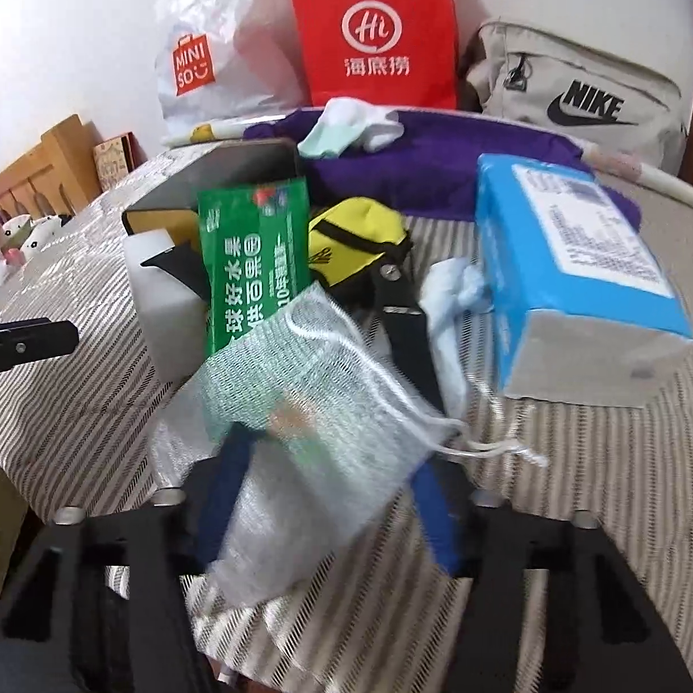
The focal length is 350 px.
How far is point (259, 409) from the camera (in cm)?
11.9
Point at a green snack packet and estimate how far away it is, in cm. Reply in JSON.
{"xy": [255, 261], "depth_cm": 14.8}
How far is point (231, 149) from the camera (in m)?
0.24
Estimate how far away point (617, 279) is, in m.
0.10
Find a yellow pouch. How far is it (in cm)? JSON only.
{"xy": [360, 238], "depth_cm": 19.8}
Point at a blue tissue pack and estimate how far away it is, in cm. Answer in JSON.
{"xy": [575, 261], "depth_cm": 11.2}
